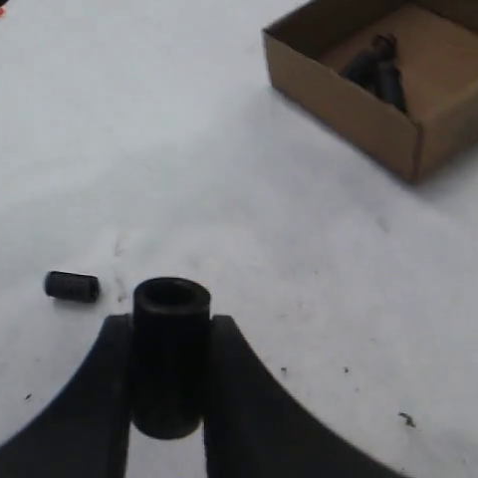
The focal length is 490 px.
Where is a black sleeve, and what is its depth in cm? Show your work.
Pixel: (170, 349)
Opposite edges: (168, 439), (173, 278)
Size in the image = √((173 - 168)² + (439 - 278)²) = 161 px
Physical size ≈ 3.5 cm
Depth = focal length × physical size / size in the image = 490 × 3.5 / 161 = 10.7 cm
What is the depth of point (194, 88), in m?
0.455
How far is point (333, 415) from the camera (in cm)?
25.6
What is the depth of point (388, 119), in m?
0.305
